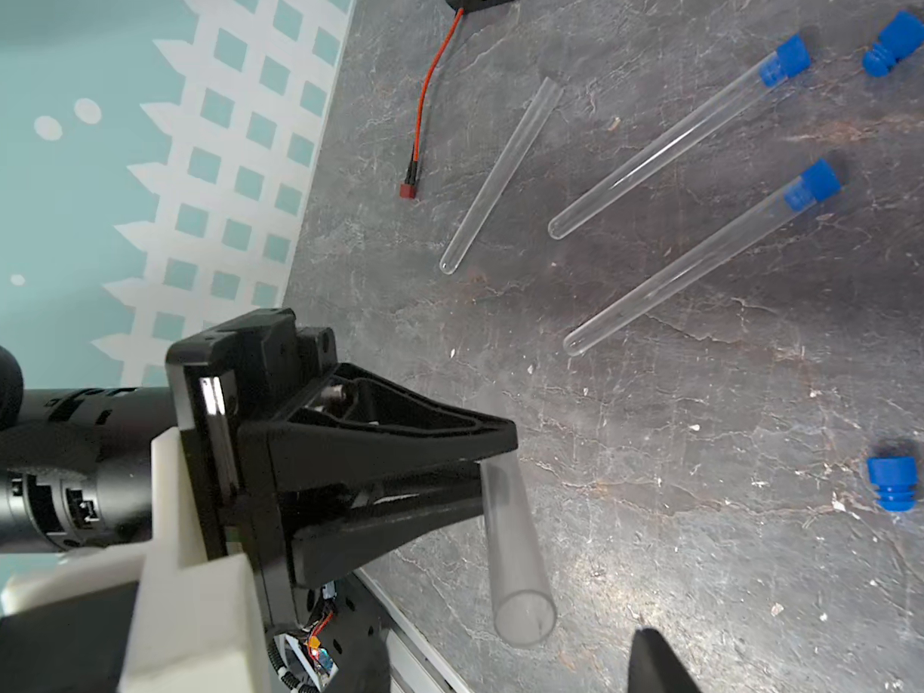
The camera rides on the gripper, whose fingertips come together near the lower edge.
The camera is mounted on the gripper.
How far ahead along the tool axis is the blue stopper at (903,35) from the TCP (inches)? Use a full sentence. The blue stopper at (903,35) lies ahead of the gripper tips, along the gripper axis, by 8.1 inches.
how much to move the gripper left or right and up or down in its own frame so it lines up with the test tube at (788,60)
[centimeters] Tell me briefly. Go 14.2 centimeters to the right and 11.2 centimeters up.
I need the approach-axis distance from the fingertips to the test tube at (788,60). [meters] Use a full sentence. Depth-wise, along the approach, the test tube at (788,60) lies in front of the fingers by 0.237 meters.
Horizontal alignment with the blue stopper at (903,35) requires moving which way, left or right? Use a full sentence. Horizontally, the blue stopper at (903,35) is offset from the gripper to the right.
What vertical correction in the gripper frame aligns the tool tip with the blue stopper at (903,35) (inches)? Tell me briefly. Shift 4.6 inches up.
